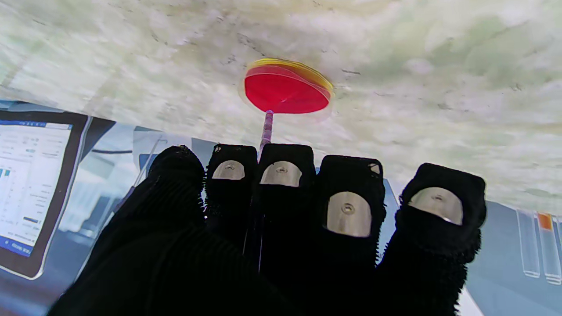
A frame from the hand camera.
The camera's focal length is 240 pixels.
**Question:** Nearer to camera: the culture dish at [307, 76], or the spot at [185, 201]?
**Answer:** The spot at [185, 201]

**Question:** What distance is the spot at [40, 138] from the camera at? No need to be exact.
**Answer:** Approx. 60 cm

**Question:** Answer this for the image: the spot at [62, 264] closer to the camera than the spot at [376, 155]? Reply YES or NO.
**Answer:** NO

**Question:** What distance separates the spot at [479, 16] from the camera? No need to be exact.
**Answer:** Approx. 12 cm

